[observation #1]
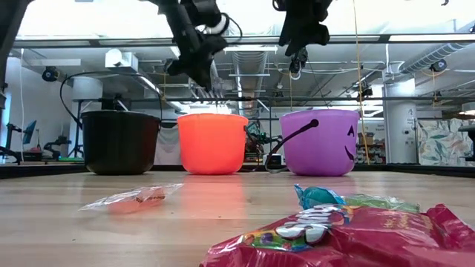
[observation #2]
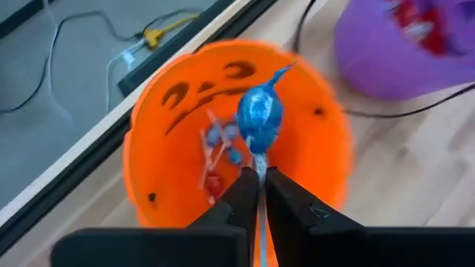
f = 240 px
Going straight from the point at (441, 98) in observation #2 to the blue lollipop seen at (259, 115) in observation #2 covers 385 mm.
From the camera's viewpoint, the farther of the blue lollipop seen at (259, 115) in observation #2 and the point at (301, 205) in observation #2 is the blue lollipop seen at (259, 115) in observation #2.
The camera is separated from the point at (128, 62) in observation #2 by 1177 mm.
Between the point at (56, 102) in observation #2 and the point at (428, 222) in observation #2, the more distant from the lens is the point at (56, 102) in observation #2.
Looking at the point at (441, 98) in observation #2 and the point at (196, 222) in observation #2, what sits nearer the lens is the point at (196, 222) in observation #2.
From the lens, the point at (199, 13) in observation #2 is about 1238 mm away.
